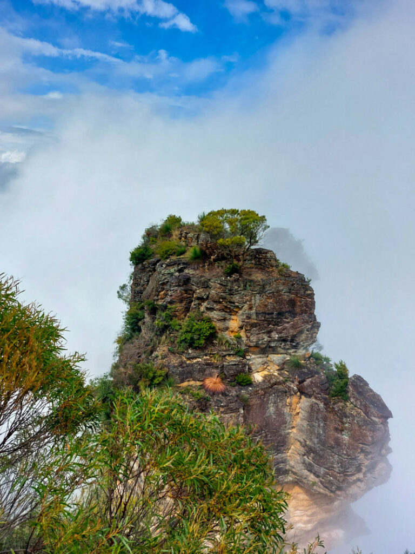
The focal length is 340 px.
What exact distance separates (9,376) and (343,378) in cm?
1554

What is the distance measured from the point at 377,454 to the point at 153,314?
13710 millimetres

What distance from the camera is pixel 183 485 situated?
567 centimetres

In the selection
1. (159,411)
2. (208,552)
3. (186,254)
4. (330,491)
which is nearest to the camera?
(208,552)

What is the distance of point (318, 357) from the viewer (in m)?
18.6

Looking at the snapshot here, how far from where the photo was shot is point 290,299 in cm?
1812

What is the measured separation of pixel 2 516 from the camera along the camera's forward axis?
5492 mm

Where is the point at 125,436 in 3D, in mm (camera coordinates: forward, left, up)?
(5082, 1207, -2355)

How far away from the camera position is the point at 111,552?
4.31 meters

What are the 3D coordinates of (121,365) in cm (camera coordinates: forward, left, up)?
(1848, 462, -474)

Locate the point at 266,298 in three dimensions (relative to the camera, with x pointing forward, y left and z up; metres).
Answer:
(18.05, -3.07, -1.12)

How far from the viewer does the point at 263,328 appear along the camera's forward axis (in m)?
17.9

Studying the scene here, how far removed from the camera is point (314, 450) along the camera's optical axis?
16266 mm

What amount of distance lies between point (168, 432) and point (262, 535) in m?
2.17

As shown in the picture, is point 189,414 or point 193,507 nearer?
point 193,507

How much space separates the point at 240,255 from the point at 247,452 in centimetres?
1384

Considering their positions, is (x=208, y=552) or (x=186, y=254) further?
(x=186, y=254)

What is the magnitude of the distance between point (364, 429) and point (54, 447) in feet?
49.7

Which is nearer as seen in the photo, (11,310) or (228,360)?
(11,310)

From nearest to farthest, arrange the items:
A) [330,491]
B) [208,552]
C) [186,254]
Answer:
1. [208,552]
2. [330,491]
3. [186,254]

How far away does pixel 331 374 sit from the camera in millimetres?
17281

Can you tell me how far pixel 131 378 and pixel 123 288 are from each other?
11624 millimetres

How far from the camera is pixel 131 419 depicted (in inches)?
203
